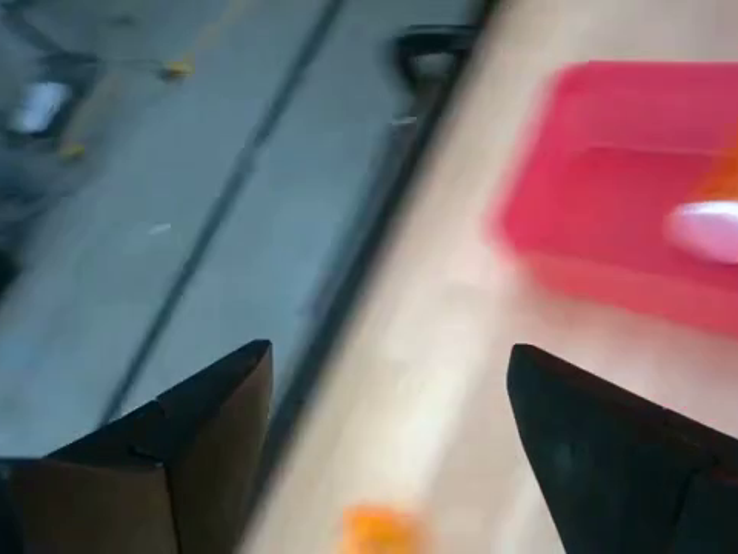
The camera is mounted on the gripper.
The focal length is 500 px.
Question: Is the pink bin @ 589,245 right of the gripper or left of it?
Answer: right

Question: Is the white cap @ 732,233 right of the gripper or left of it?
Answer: right

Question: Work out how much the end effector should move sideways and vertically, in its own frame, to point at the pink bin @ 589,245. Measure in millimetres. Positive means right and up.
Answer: 142, -30

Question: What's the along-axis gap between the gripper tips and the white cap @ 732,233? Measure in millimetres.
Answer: 153

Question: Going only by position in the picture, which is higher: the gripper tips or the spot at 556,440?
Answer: the gripper tips

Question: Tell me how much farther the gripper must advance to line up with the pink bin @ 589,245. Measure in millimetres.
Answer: 207

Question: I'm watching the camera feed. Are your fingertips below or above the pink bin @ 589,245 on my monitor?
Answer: below

